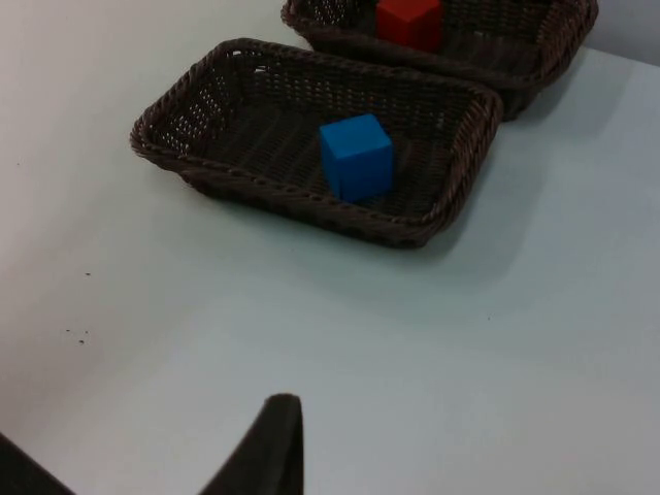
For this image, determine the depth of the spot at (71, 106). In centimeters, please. 68.7 cm
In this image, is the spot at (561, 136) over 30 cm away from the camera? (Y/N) Y
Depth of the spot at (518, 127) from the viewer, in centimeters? 62.4 cm
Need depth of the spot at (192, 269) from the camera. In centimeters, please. 52.3 cm
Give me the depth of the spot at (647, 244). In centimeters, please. 51.5 cm
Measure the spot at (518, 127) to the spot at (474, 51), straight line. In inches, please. 4.6 in
